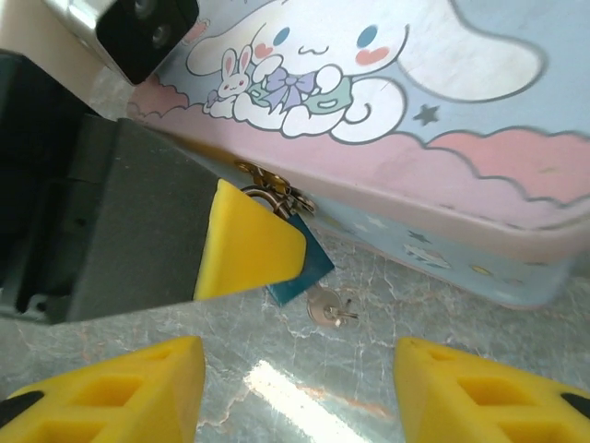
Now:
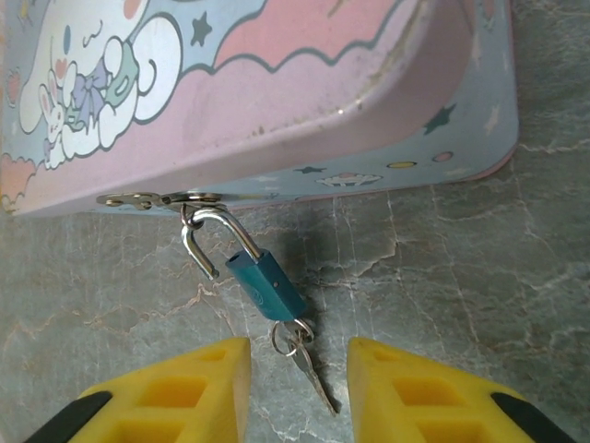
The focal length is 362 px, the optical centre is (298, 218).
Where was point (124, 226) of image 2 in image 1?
hidden
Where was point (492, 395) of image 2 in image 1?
on the gripper
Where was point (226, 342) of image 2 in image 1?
on the gripper
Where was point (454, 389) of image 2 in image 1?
on the gripper
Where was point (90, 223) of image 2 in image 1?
hidden
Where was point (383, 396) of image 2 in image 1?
on the gripper
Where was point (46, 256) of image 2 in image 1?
hidden
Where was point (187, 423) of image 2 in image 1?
on the gripper
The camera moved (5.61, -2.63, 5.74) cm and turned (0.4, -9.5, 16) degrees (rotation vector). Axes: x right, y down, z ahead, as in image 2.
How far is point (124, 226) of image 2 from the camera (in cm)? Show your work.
Match in image 1: hidden, so can't triangulate
Depth ≈ 23.4 cm
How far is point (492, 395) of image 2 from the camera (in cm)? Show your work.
Match in image 1: it moves with the camera, so can't triangulate
Depth ≈ 6.3 cm
